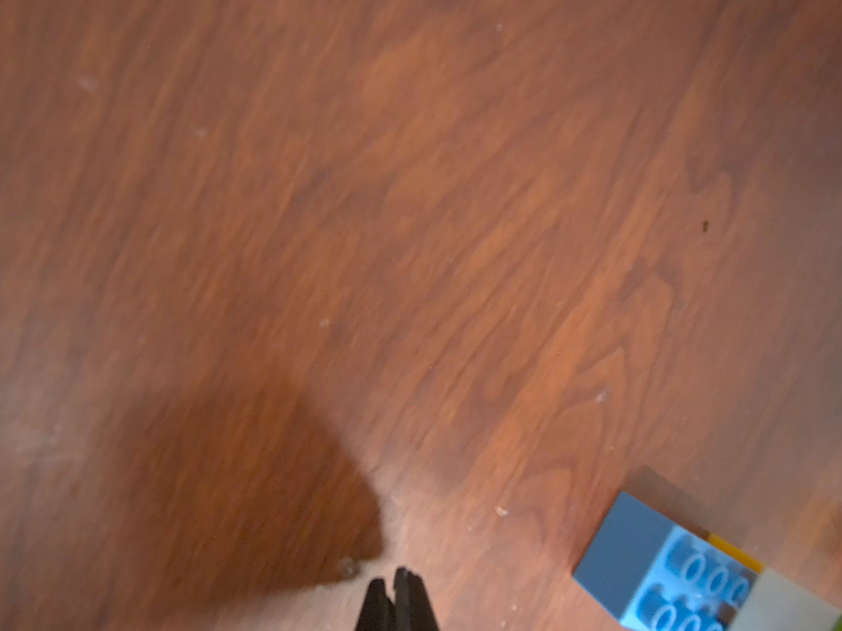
Determine whether the blue brick at <674, 590> is narrower than 0.7 inches. (Y/N)
Answer:
N
